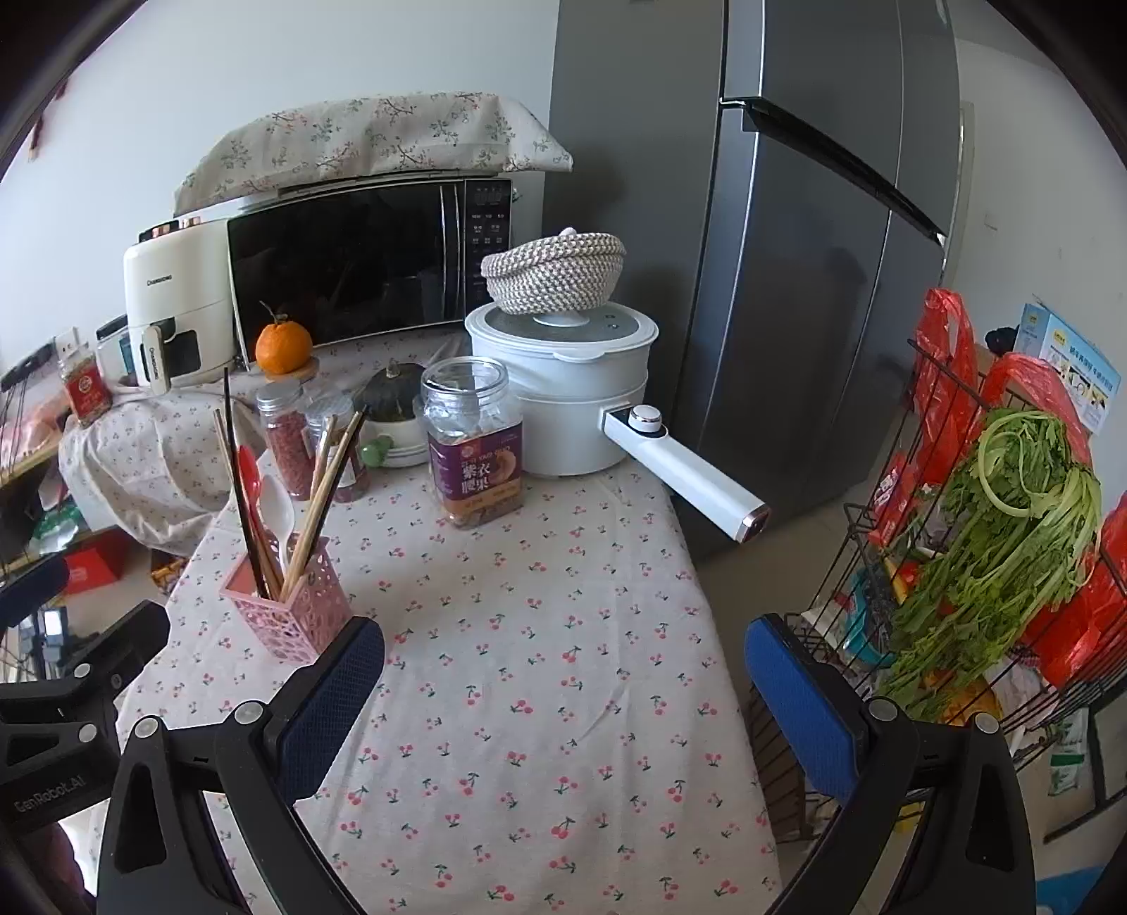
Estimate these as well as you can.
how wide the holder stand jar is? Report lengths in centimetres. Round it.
9
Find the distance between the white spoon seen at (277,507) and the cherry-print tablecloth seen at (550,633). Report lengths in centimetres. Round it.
26
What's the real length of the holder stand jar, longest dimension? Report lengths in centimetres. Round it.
18
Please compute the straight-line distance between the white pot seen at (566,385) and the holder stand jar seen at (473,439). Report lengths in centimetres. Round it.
12
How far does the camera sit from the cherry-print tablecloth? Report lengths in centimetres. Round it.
37
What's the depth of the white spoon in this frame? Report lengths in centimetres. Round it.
30
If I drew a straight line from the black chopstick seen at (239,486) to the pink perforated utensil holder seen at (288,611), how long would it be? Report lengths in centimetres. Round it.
12
